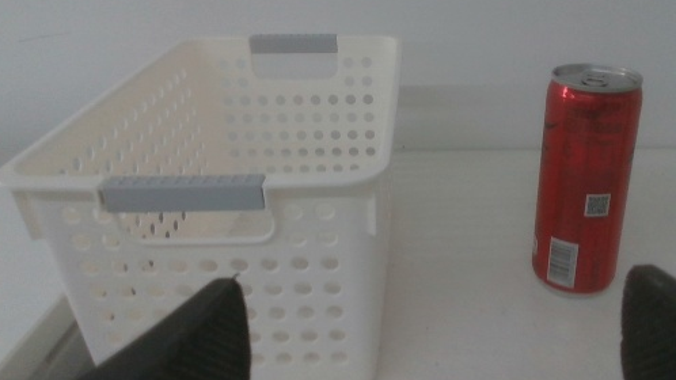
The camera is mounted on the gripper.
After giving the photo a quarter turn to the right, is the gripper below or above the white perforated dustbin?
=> Below.
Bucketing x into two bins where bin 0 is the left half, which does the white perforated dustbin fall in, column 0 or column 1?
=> Column 0.
